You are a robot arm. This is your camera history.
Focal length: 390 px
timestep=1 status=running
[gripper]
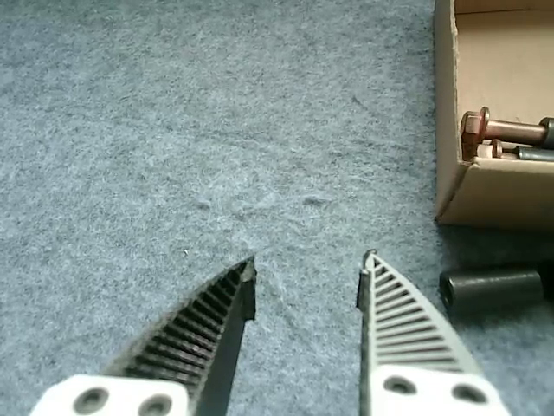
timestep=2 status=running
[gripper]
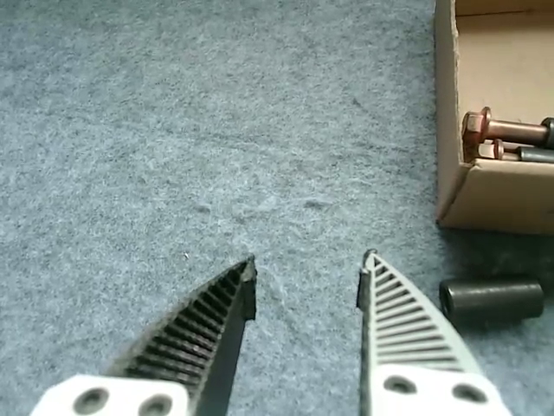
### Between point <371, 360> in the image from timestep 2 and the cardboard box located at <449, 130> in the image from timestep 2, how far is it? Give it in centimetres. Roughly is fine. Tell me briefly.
About 12 centimeters apart.

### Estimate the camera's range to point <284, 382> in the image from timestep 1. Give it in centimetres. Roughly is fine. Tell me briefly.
16 centimeters from the camera.

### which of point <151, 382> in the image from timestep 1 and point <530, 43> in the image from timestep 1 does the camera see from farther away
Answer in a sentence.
That would be point <530, 43> in the image from timestep 1.

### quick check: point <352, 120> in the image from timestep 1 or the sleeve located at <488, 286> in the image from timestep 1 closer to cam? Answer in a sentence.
The sleeve located at <488, 286> in the image from timestep 1 is closest.

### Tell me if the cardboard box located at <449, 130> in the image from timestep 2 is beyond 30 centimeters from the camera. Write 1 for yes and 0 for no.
0

